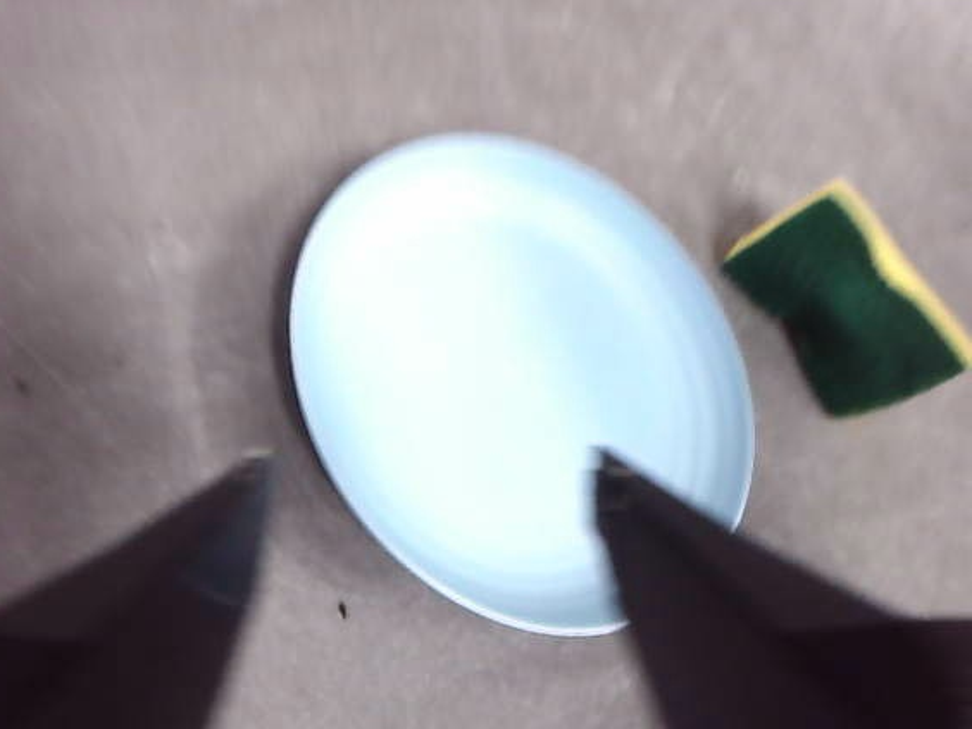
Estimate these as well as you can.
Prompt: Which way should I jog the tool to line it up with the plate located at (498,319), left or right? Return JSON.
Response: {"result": "right"}

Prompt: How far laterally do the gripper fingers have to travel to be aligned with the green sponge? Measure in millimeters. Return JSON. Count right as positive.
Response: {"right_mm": 201}

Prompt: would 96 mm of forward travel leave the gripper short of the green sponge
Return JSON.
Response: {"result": true}

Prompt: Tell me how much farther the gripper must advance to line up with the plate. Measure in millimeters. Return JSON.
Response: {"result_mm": 189}

